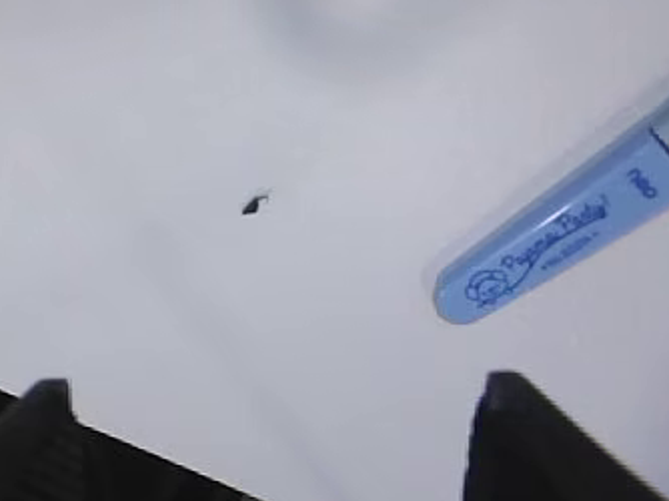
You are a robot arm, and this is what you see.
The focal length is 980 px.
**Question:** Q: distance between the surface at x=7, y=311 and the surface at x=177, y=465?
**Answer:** approximately 6.9 centimeters

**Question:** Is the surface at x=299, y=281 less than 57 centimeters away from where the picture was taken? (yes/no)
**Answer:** yes

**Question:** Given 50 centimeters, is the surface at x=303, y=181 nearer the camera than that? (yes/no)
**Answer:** yes

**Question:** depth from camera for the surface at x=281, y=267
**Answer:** approximately 26.4 centimeters

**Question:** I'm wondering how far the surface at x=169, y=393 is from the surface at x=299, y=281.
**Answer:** approximately 5.6 centimeters

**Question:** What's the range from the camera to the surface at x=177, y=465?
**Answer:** approximately 29.9 centimeters

